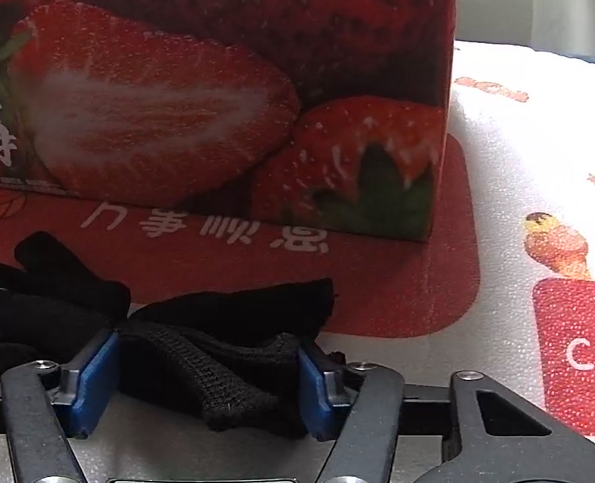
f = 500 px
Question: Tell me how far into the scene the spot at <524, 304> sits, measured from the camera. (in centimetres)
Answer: The depth is 19.5 centimetres.

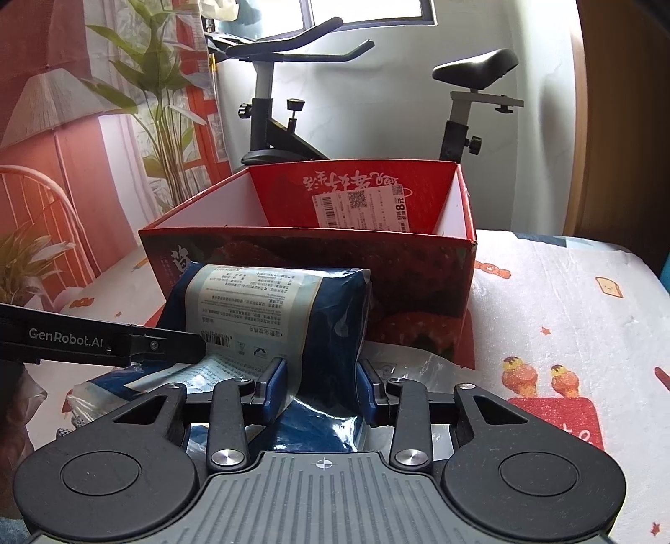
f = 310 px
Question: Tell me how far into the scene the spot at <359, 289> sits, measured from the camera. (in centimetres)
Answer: The depth is 16.8 centimetres.

